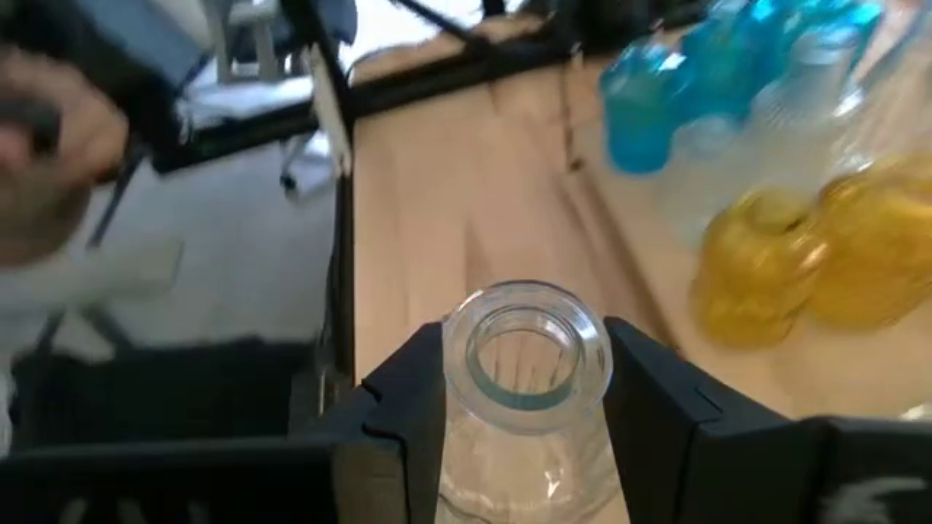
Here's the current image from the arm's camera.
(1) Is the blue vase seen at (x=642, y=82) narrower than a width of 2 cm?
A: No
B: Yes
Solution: A
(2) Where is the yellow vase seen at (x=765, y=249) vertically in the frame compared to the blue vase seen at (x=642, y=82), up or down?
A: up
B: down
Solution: B
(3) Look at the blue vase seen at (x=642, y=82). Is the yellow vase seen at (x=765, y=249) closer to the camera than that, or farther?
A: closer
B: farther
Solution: A
